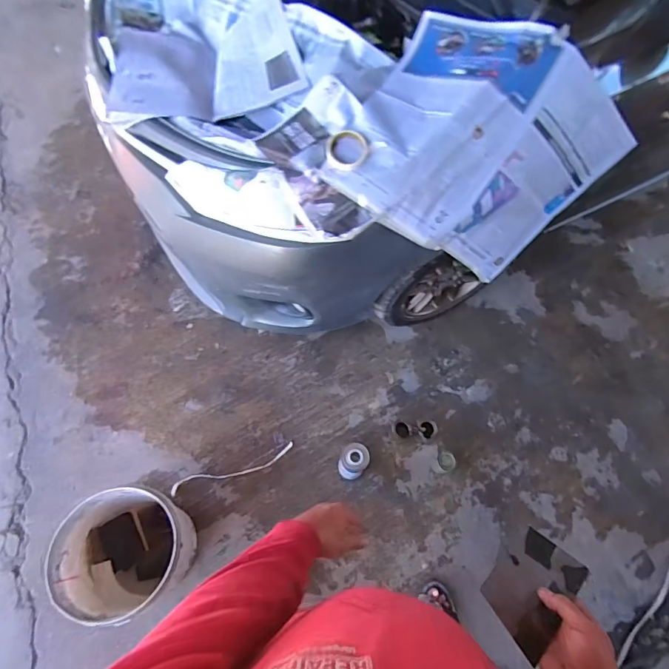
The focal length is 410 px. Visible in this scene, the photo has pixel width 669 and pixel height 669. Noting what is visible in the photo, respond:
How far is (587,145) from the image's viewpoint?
1.086 meters

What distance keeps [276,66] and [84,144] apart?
1361 mm

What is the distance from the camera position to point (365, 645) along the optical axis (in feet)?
0.992

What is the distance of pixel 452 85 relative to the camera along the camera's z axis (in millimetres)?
940

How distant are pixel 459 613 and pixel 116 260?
1752 millimetres

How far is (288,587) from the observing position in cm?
47.7

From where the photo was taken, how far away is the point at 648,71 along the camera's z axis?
1.142m

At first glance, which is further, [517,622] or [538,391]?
[538,391]

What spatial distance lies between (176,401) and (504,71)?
4.400 ft

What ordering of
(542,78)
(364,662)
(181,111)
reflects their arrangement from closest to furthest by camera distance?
(364,662) < (542,78) < (181,111)

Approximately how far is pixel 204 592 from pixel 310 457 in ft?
3.329

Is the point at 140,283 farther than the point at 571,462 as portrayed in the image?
Yes

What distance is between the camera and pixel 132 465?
1.351 m

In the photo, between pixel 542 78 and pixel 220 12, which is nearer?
pixel 542 78

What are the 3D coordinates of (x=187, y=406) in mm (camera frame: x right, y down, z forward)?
(-509, 250, 1436)

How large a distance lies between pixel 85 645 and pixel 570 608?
4.238 feet

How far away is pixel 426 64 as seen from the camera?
99.4cm

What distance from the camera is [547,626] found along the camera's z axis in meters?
0.521

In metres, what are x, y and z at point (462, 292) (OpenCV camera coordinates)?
(0.494, -0.161, 1.593)

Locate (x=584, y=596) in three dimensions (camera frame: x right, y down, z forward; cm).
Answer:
(78.3, 82.0, 129.9)

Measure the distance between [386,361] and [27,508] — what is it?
126.4 centimetres

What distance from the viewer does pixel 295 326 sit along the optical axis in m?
1.346

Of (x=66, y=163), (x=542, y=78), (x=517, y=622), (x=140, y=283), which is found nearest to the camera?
(x=517, y=622)
